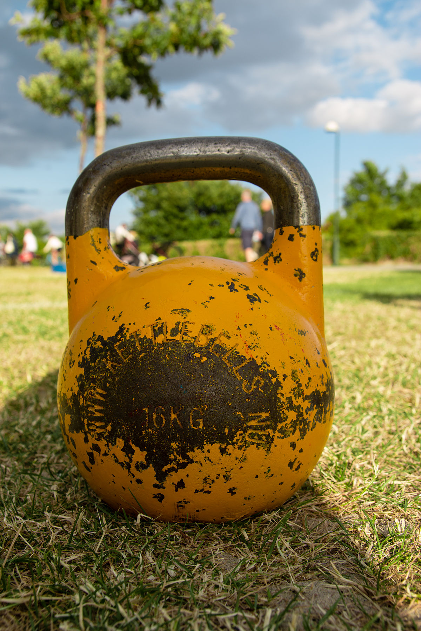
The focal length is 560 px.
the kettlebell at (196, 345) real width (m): 0.185
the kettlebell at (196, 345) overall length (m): 0.271
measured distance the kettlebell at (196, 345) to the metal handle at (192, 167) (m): 0.152
